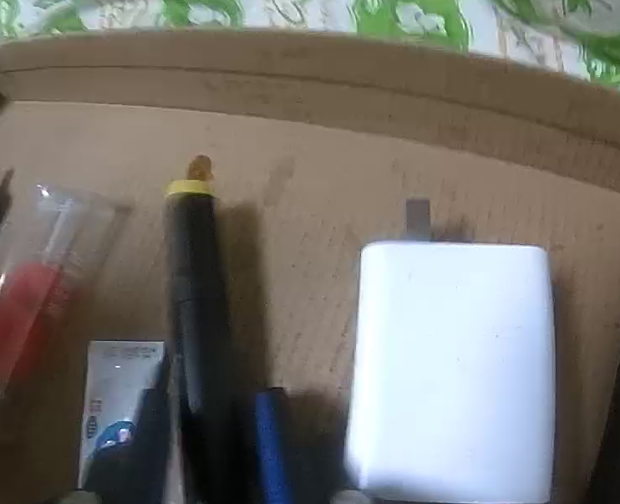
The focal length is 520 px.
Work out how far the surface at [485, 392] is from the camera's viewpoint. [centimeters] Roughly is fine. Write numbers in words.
ten centimetres
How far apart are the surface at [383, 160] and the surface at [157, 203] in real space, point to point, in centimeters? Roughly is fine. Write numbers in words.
seven centimetres
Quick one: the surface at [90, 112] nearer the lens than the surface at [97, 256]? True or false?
false
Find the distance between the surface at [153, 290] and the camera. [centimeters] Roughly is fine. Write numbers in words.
fifteen centimetres
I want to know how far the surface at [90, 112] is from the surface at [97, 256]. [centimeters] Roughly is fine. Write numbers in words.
seven centimetres
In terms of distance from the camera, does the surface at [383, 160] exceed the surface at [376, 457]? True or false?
true
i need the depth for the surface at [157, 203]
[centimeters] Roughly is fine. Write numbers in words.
sixteen centimetres
